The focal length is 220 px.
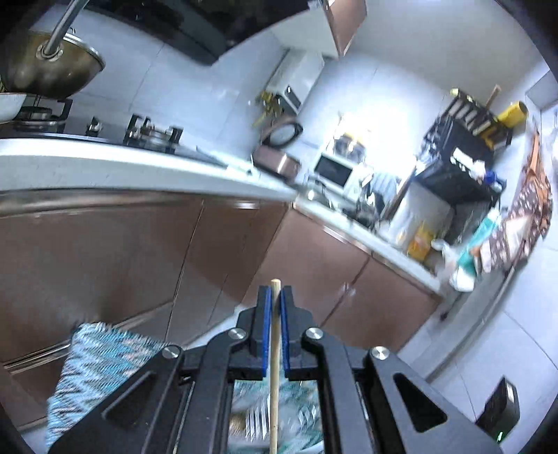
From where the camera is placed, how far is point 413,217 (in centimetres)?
121.7

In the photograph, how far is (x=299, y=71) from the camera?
1.075m

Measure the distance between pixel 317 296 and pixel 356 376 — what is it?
0.998 metres

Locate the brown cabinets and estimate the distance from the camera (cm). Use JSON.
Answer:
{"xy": [122, 251], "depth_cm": 31.8}

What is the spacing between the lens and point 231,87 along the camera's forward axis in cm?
93.9

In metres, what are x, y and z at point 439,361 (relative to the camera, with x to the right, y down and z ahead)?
(0.680, 0.526, 0.575)

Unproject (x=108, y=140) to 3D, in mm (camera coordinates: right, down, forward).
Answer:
(-305, -173, 273)

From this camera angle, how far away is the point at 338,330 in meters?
0.993

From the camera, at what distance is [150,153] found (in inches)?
13.45

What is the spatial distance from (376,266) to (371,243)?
112 millimetres

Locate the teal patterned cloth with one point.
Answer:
(94, 363)

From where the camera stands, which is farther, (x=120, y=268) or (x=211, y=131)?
(x=211, y=131)

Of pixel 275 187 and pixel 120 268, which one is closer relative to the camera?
pixel 120 268

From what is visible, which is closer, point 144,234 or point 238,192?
point 144,234

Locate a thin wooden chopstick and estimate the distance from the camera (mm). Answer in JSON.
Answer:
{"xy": [274, 367], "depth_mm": 120}

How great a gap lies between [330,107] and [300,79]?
355 mm

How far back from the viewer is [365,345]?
37.17 inches

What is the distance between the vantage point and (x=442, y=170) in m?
0.786

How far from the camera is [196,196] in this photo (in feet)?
1.416

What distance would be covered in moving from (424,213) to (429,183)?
0.236m
